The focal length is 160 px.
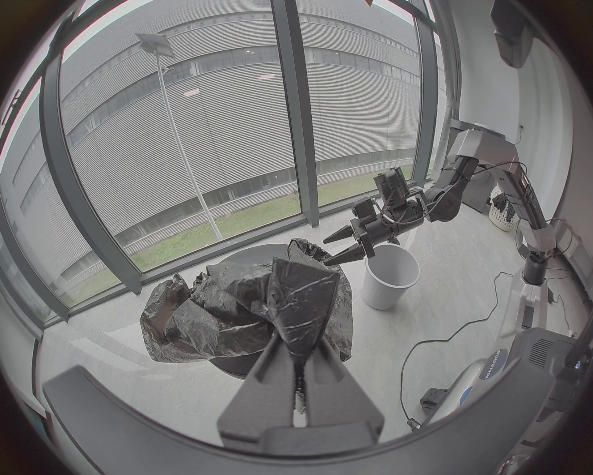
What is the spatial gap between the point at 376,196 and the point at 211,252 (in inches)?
57.24

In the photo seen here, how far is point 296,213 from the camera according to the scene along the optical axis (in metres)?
1.22

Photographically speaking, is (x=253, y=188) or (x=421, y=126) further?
(x=421, y=126)

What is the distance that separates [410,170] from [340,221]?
1214mm

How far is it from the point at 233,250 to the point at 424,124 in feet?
7.06

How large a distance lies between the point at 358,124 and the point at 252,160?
31.65 inches

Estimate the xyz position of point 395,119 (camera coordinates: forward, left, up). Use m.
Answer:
(1.049, -0.851, 1.022)

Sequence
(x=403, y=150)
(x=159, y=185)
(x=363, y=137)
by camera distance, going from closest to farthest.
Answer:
(x=159, y=185), (x=363, y=137), (x=403, y=150)

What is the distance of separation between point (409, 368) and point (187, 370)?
0.94 m

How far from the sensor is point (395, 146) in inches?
48.07

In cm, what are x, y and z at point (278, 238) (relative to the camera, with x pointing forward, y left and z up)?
(109.8, 12.4, -0.3)

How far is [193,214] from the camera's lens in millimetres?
881

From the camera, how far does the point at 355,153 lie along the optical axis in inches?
43.29

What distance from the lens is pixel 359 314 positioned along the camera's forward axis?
654 mm

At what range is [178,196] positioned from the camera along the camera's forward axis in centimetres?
78.2

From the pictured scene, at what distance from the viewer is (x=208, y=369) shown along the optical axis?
1.683 feet

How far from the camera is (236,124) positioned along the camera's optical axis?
28.07 inches

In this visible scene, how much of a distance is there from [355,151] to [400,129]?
0.61m

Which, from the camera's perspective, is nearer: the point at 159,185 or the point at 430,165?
the point at 159,185

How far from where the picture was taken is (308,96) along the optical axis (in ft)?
2.19

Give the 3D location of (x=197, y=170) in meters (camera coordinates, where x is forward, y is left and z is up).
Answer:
(0.758, 0.549, 0.372)

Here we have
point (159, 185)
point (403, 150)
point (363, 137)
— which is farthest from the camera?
point (403, 150)

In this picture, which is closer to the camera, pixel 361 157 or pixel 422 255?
pixel 422 255
